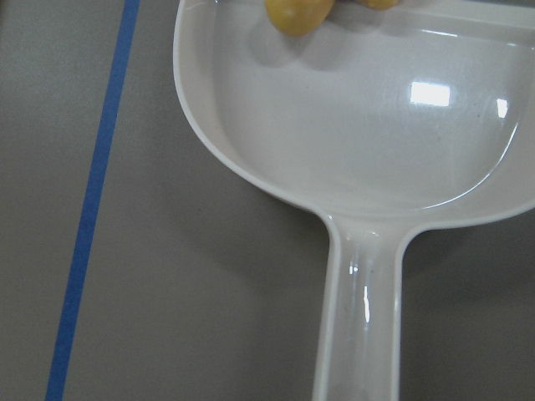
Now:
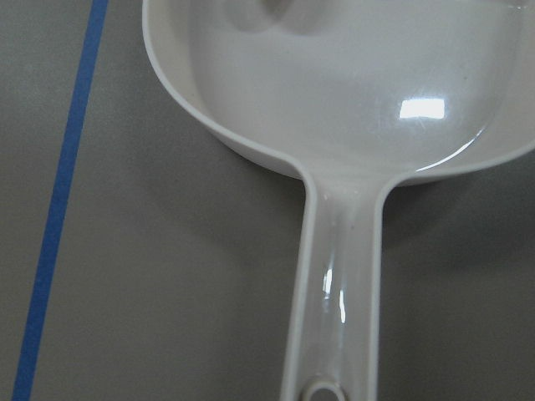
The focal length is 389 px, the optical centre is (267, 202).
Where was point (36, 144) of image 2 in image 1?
[64, 171]
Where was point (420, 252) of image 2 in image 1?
[431, 285]
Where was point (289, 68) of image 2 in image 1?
[309, 104]
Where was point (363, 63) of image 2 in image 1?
[380, 100]
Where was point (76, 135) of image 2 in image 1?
[103, 164]
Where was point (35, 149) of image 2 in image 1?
[63, 177]
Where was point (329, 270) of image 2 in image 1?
[351, 312]
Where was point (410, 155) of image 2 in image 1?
[423, 191]
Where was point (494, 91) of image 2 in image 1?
[506, 130]
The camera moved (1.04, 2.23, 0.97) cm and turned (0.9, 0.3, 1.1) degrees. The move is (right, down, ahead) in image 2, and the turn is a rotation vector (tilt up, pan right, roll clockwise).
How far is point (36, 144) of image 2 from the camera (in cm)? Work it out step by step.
In image 1: (64, 171)
Lens distortion: small
With the camera's turn undone = (64, 171) rotated by (-0.9, -0.3, -1.1) degrees = (61, 181)
Disparity in y = 181 - 144 = 37 px
Pixels from centre = 181 - 202 = -21 px
Depth = (focal length * move down - pixels from centre * move ahead) / disparity = (389 * 2.23 - (-21) * 0.97) / 37 = (867.47 - (-20.37)) / 37 = 887.84 / 37 = 24.0 cm
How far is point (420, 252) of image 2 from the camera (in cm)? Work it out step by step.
In image 1: (431, 285)
Lens distortion: small
With the camera's turn undone = (431, 285) rotated by (-0.9, -0.3, -1.1) degrees = (431, 288)
Disparity in y = 288 - 252 = 36 px
Pixels from centre = 288 - 202 = 86 px
Depth = (focal length * move down - pixels from centre * move ahead) / disparity = (389 * 2.23 - 86 * 0.97) / 36 = (867.47 - 83.42) / 36 = 784.05 / 36 = 21.8 cm
